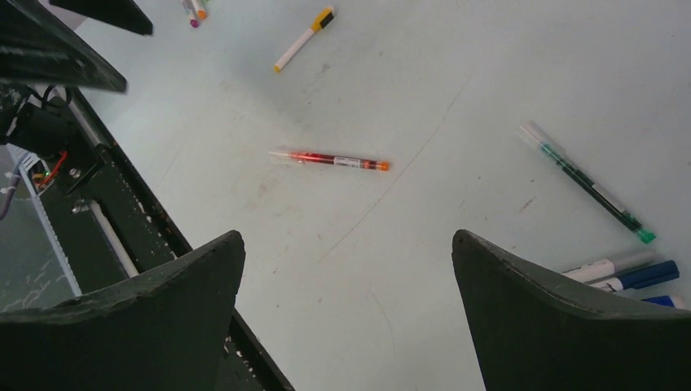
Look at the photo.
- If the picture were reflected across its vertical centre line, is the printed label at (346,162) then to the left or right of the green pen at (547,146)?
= right
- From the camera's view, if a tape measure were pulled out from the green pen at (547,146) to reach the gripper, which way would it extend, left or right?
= left
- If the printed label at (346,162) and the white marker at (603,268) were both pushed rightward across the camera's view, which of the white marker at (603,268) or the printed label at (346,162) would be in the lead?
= the white marker
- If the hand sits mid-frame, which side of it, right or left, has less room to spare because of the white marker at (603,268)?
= right
